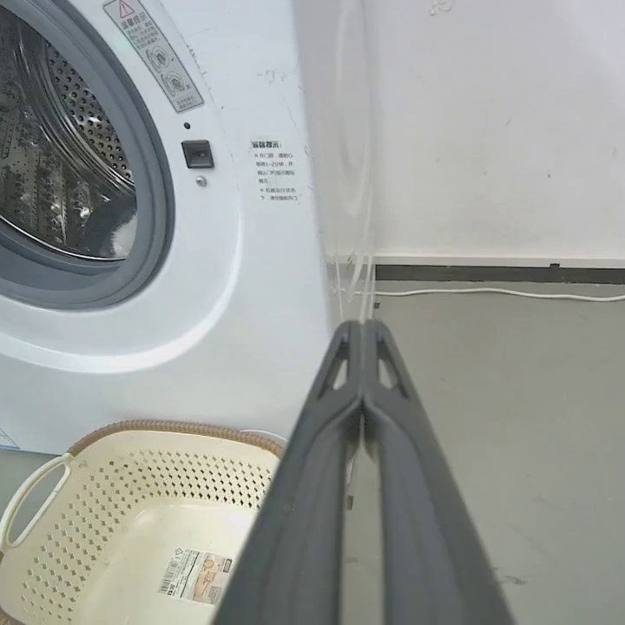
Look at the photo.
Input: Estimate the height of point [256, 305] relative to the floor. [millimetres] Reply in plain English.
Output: It's 346 mm up.
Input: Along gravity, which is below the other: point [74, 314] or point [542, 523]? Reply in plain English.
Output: It's point [542, 523].
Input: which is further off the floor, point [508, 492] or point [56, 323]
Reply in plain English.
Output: Point [56, 323] is higher.
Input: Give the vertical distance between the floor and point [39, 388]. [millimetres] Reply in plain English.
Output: Its height is 195 mm.
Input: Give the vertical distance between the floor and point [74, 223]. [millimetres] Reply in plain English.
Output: Its height is 343 mm.
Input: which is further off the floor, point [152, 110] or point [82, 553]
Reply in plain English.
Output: It's point [152, 110].
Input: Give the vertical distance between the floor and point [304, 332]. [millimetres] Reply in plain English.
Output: It's 315 mm up.
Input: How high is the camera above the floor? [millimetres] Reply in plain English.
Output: It's 592 mm up.
